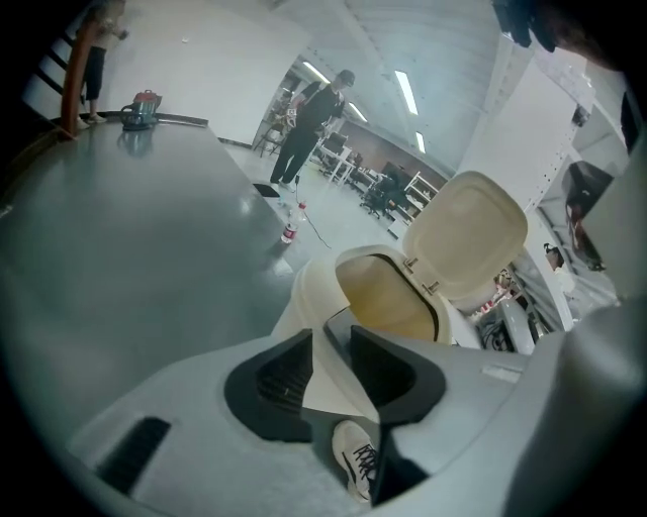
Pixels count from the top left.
(1) Guess how far the bottle seen at <290, 233> is from the lens. In feet, please.
Solution: 2.4 feet.
(2) Can you measure the bottle seen at <290, 233> to point <193, 239> (feet)?
Solution: 1.4 feet.
(3) What distance is point <394, 282> from the camera at (feet)?
Solution: 0.8 feet.
(4) Based on this photo, what's the distance between point <394, 282> and point <430, 183> (feet)?
Solution: 16.9 feet.
(5) Need depth of point <193, 239> from the camera. In feet, please.
Solution: 1.6 feet.
(6) What's the camera's distance to point <330, 210> (feet)?
Solution: 7.9 feet.
